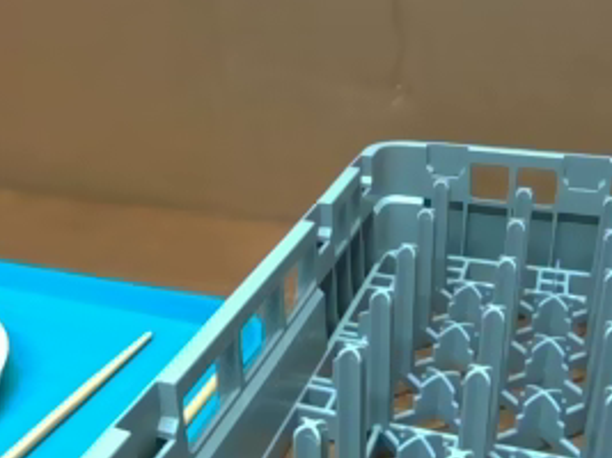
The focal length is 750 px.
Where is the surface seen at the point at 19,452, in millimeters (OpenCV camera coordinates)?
(-147, 115, 381)

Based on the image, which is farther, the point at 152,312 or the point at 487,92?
the point at 487,92

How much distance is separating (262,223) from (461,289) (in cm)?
24.4

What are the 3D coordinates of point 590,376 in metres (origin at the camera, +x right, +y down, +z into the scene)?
(0.157, 0.082, 0.408)

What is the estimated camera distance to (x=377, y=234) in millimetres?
538

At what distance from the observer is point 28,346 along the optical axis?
480 mm

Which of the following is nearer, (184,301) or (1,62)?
(184,301)

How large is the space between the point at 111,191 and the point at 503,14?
400 mm

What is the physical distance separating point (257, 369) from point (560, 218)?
26.7cm

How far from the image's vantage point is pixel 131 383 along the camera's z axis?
44.1 cm

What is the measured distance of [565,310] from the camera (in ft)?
1.513

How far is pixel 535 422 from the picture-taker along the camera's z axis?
14.68 inches

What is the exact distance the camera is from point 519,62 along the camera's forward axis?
55.6cm

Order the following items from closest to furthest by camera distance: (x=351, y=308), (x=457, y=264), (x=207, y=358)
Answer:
(x=207, y=358), (x=351, y=308), (x=457, y=264)

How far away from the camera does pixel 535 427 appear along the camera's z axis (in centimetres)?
37.3

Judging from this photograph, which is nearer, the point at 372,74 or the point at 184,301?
the point at 184,301

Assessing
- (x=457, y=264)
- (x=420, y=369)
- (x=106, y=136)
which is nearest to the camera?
(x=420, y=369)

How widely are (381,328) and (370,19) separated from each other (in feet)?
0.969

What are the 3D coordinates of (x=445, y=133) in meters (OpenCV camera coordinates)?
(0.112, -0.076, 0.595)

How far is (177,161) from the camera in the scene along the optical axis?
2.263 feet

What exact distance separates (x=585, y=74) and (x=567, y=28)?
1.42 inches

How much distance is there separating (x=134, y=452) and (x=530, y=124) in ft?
1.388

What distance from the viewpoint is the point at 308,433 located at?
0.258 metres
